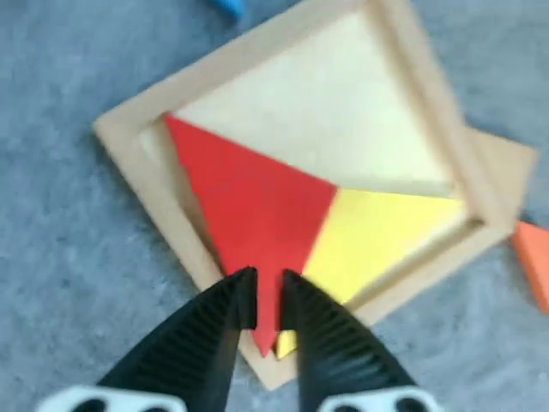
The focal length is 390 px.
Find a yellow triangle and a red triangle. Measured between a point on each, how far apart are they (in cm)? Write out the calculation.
Yellow triangle: at (377, 233), depth ~ 15.3 cm
Red triangle: at (253, 202), depth ~ 14.2 cm
Difference in the image plane ~ 5.0 cm
Depth difference = 15.3 - 14.2 = 1.1 cm
Distance = sqrt(difference in the image plane**2 + depth difference**2) = sqrt(5.0**2 + 1.1**2) = 5.1 cm
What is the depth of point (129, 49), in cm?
14.0
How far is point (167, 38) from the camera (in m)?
0.14
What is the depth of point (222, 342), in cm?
9.2
